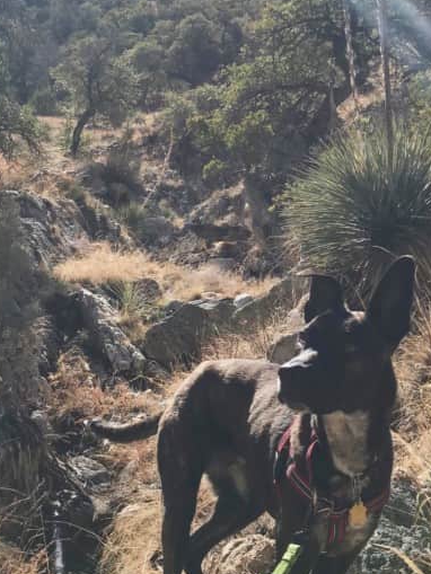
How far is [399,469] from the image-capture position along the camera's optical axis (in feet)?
14.2

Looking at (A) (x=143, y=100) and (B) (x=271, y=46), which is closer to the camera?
(B) (x=271, y=46)

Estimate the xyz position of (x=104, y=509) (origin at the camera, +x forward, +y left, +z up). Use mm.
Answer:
(6873, 1138, -2281)

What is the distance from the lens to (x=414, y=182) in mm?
6924

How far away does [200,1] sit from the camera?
40133 millimetres

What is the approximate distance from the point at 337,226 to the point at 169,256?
10476 mm

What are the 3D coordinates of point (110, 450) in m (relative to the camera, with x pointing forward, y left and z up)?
(8.05, 1.26, -1.96)

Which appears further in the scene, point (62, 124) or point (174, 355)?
point (62, 124)

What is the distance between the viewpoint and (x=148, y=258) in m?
16.2

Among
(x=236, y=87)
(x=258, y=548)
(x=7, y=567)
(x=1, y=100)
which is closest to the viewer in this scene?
(x=258, y=548)

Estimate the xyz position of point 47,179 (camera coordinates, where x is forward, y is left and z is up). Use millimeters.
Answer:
(17697, 4359, 2786)

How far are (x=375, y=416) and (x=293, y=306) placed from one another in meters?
6.19

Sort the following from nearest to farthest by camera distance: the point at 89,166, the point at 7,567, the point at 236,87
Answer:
the point at 7,567 < the point at 236,87 < the point at 89,166

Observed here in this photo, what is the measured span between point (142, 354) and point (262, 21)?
475 inches

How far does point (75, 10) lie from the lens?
1567 inches

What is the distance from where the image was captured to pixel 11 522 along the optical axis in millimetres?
6539

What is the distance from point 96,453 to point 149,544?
2.52m

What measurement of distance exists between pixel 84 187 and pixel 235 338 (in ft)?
40.0

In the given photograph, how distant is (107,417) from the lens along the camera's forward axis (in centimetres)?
843

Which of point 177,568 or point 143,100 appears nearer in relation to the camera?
point 177,568

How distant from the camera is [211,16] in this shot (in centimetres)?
3571

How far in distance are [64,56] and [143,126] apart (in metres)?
5.31

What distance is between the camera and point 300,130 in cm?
1738
